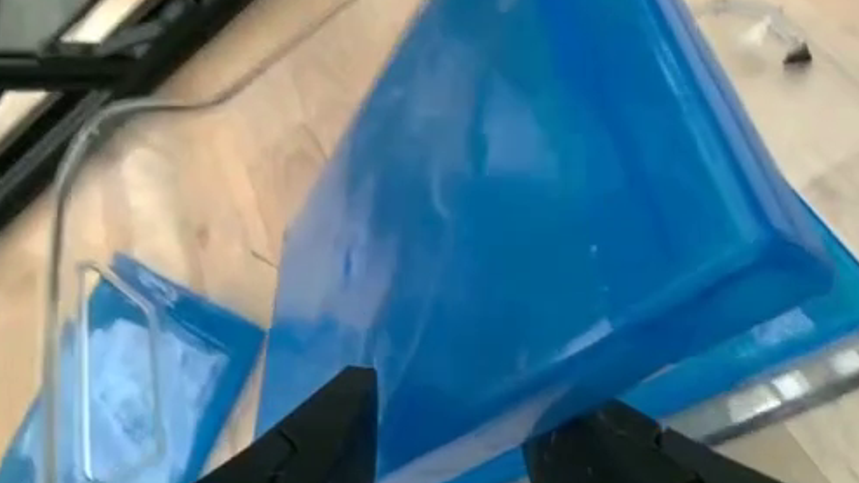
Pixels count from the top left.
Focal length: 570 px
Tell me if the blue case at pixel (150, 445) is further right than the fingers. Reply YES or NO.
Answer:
NO
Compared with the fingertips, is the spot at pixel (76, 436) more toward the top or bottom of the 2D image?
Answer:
Bottom.
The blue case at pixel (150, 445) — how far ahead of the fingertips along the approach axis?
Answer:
12.3 cm.
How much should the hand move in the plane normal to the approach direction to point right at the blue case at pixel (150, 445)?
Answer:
12.4 cm to the left, 10.7 cm down.
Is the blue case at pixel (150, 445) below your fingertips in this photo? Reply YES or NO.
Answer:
YES.
